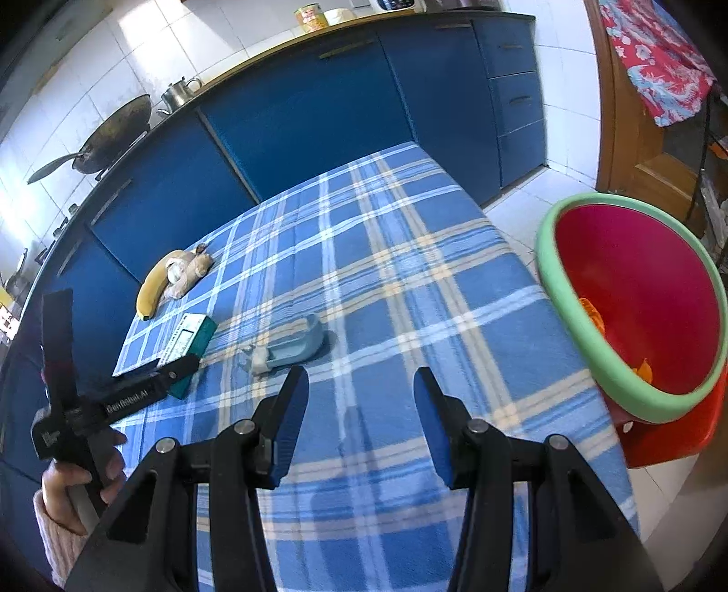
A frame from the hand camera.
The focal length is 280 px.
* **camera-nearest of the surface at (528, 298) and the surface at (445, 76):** the surface at (528, 298)
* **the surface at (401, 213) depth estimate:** 26 cm
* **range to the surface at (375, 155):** 39 cm
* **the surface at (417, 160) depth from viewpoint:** 33 cm
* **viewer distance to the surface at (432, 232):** 23 cm
